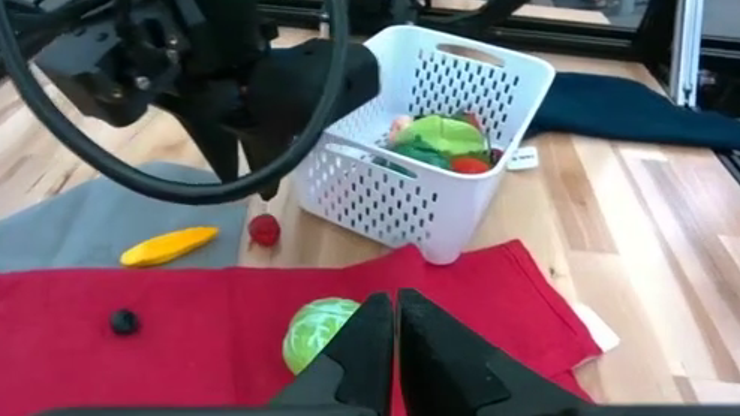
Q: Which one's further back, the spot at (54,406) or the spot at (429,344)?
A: The spot at (54,406).
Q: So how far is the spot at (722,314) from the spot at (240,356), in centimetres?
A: 31.5 cm.
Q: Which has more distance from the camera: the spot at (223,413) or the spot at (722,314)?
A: The spot at (722,314).
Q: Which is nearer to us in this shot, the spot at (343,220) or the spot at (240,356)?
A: The spot at (240,356).
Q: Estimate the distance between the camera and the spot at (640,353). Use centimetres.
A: 30.0 cm.
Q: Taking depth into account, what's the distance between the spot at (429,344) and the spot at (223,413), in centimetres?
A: 4.8 cm.
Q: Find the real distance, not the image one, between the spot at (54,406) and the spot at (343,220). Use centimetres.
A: 20.2 cm.
